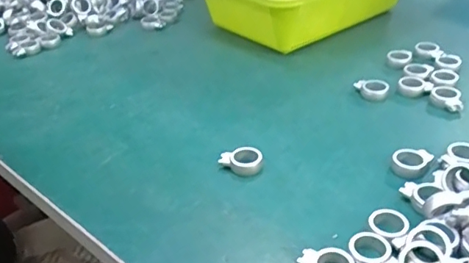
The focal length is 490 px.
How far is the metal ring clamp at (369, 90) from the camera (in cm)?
48.4
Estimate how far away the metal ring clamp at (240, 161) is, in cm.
39.3
